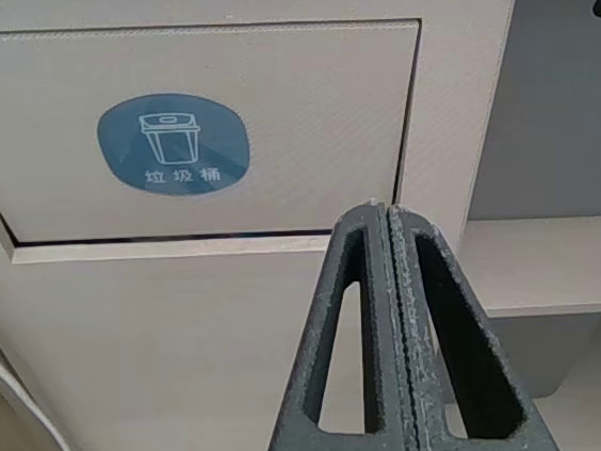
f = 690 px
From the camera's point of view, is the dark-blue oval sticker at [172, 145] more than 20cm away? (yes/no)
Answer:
Yes
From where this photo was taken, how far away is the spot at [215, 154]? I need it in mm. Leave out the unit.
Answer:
487
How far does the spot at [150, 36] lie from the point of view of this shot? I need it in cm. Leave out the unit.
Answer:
41.0
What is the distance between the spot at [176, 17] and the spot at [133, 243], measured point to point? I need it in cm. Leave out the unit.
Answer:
21.8
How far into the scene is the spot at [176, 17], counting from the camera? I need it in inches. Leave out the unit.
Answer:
15.7
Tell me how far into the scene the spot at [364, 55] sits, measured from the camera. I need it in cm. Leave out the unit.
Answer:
42.6
